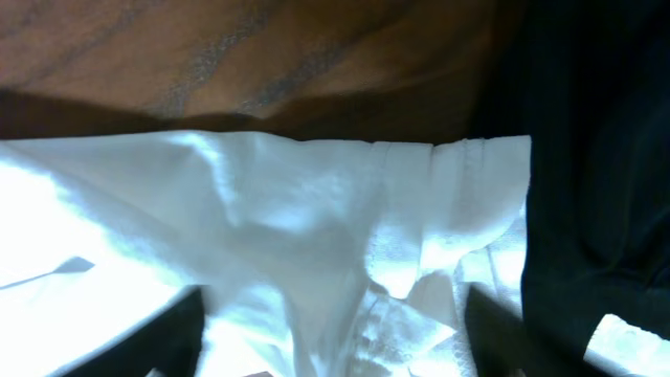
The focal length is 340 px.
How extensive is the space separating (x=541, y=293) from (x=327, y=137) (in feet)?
0.368

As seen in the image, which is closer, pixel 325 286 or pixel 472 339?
pixel 472 339

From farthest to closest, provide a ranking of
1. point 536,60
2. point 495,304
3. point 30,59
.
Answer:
point 30,59 > point 536,60 > point 495,304

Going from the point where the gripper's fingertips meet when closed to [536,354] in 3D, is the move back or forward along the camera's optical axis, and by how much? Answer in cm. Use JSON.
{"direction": "back", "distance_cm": 2.8}

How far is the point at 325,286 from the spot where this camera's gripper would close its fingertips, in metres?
0.039

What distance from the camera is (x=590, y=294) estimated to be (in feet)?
0.464

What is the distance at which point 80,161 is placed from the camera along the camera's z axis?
0.138 m

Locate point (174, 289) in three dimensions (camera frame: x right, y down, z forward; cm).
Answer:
(-6.6, 4.3, 14.2)

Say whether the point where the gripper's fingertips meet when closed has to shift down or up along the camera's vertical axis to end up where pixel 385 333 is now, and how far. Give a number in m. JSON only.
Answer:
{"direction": "down", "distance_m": 0.022}

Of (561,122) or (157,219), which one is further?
(157,219)

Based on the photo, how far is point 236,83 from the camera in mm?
130

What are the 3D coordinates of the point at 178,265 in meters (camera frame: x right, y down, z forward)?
(-0.062, 0.032, 0.137)

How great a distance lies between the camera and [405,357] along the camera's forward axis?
0.135 metres

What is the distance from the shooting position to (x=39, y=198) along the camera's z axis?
13.6 centimetres

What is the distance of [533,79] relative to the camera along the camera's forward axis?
11.4 cm

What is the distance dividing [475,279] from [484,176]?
0.040 meters

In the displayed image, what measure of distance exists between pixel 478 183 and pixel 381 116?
0.140 feet

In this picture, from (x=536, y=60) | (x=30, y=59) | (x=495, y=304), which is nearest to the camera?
(x=495, y=304)

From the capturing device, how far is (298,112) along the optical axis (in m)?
0.132

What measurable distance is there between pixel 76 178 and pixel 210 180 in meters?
0.056

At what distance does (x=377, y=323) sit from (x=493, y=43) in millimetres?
110

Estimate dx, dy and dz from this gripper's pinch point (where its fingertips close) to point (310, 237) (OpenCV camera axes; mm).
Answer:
(-8, -15, 37)

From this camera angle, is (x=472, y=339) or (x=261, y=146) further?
(x=261, y=146)

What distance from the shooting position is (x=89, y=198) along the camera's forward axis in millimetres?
136

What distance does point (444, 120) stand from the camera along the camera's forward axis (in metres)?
0.128

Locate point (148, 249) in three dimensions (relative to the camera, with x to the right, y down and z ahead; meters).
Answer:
(-0.074, 0.025, 0.137)

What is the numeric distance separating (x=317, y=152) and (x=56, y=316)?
6.28 inches
